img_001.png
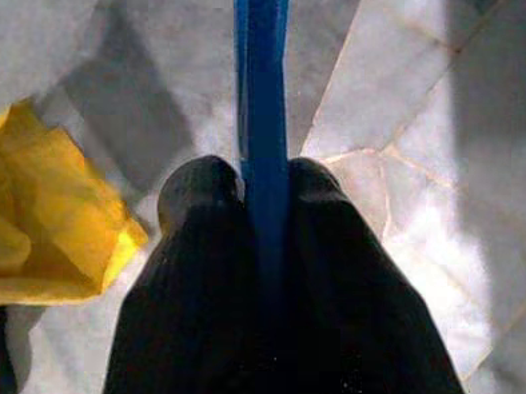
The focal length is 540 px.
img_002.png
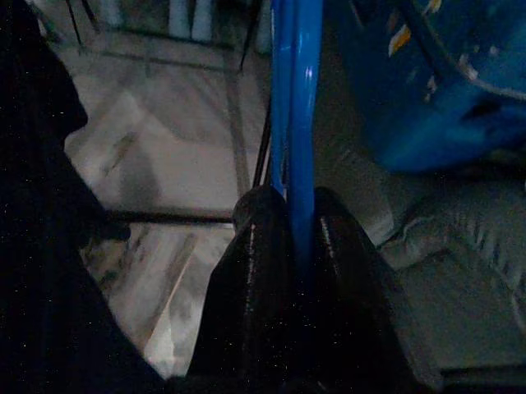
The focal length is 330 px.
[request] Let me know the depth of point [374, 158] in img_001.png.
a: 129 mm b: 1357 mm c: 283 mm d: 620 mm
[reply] d
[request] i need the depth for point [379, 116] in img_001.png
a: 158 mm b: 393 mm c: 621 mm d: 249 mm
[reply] c
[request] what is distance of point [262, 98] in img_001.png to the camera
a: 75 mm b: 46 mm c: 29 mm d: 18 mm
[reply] a
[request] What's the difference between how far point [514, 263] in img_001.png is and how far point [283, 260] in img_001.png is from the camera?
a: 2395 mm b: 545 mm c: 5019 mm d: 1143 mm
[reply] b
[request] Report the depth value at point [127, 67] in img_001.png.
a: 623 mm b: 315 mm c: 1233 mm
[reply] a
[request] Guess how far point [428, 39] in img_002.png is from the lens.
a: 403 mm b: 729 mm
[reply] a
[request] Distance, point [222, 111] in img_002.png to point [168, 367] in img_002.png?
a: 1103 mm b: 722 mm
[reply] b
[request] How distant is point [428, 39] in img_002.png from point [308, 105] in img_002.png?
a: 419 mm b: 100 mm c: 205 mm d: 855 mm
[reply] a
